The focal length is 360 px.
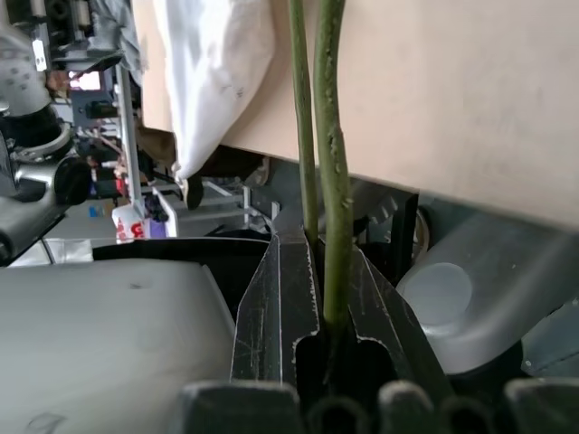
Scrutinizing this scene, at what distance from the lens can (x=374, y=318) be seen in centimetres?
6.1

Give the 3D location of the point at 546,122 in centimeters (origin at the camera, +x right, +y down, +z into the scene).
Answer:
(8.0, -2.8, 10.8)

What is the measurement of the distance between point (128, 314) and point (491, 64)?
299mm

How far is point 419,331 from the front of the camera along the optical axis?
6.1 cm

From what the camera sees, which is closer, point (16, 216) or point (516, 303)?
point (516, 303)

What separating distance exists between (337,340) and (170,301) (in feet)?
0.93

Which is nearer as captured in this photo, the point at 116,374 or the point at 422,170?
the point at 422,170

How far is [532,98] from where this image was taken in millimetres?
110

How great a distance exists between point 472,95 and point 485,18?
0.03 m

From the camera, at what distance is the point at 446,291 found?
0.29 metres

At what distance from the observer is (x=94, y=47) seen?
0.30 meters

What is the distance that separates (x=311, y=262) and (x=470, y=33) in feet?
0.35

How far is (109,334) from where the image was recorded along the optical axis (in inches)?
10.78

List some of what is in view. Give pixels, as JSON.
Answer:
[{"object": "plant stem", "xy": [327, 181]}]

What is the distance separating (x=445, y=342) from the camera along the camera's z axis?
27.6 centimetres

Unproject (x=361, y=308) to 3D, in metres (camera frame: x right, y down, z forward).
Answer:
(0.013, 0.017, 0.062)

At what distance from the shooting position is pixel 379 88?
164 mm

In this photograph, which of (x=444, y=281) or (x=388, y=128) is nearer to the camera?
(x=388, y=128)
